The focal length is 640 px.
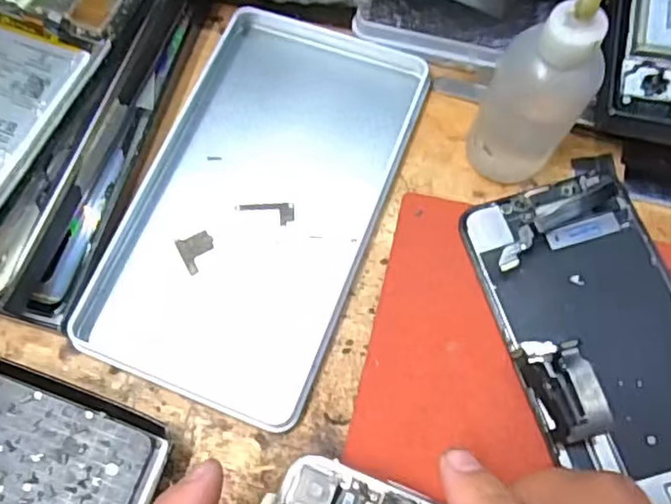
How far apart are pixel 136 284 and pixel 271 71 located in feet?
0.404

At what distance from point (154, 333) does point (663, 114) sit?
0.727 ft

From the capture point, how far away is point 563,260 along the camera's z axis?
0.899 ft

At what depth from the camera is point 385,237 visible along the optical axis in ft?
0.933

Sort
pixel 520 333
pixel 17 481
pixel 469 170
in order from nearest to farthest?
pixel 17 481, pixel 520 333, pixel 469 170

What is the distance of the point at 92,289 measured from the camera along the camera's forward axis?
26.1cm

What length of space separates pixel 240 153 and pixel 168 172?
34 millimetres

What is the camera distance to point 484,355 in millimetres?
261

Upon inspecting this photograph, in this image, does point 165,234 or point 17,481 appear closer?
point 17,481

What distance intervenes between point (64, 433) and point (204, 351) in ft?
0.205

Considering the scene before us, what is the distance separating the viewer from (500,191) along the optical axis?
29.5 centimetres

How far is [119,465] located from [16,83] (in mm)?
157

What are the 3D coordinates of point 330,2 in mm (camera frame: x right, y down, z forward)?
(-3, -116, 301)

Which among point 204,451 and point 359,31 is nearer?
point 204,451

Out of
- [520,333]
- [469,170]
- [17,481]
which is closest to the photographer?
[17,481]

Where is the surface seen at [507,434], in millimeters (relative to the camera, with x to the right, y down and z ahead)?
(65, 70, 251)

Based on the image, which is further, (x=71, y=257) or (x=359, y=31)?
(x=359, y=31)

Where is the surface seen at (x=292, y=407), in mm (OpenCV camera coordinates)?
(-17, 60, 246)

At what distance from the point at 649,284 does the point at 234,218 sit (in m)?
0.174

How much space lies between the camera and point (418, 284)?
27.2 centimetres

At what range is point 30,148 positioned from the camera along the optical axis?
0.241 m

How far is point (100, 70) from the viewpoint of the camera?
0.261 meters

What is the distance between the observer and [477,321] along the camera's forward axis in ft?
0.872
